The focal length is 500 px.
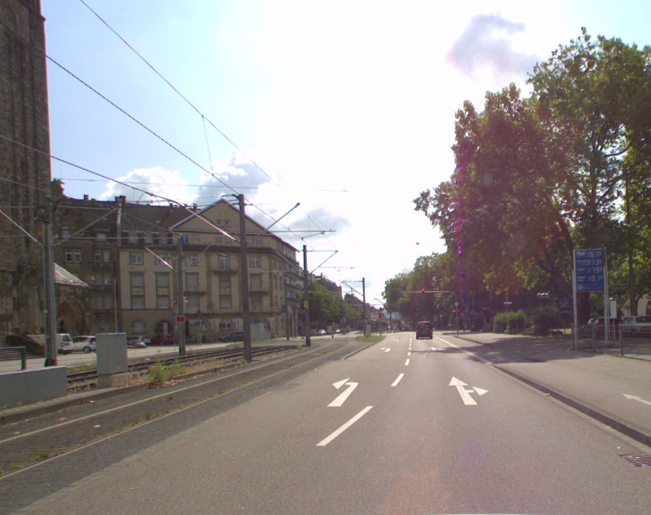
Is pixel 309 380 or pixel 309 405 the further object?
pixel 309 380

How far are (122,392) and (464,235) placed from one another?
26571mm

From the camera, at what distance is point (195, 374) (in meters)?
17.3

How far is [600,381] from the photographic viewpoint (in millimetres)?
9636

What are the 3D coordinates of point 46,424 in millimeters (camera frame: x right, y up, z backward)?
(-4428, -2808, -9626)

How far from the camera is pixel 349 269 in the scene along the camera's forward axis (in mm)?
39099

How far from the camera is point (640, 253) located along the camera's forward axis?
33936 mm

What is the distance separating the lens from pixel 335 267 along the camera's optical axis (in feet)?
129

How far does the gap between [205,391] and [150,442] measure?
220 inches

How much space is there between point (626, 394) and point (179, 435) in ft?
24.0

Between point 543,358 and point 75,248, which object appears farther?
point 75,248

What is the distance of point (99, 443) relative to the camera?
7.60 metres

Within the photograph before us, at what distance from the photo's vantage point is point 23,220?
55.9m

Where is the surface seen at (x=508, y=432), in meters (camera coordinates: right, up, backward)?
(2.48, -2.34, -6.29)

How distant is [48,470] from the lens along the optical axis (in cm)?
628

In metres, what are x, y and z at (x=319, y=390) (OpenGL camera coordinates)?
(-0.07, -3.03, -11.82)

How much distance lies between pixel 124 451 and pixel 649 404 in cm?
744

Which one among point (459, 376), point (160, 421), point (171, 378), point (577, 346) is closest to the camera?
point (160, 421)

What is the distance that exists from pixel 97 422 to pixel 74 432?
0.85m

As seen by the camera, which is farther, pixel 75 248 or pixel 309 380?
pixel 75 248

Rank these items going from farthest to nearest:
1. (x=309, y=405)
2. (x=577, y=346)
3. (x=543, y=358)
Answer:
(x=577, y=346)
(x=543, y=358)
(x=309, y=405)

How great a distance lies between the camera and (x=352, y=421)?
771cm

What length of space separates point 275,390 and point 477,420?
607 centimetres
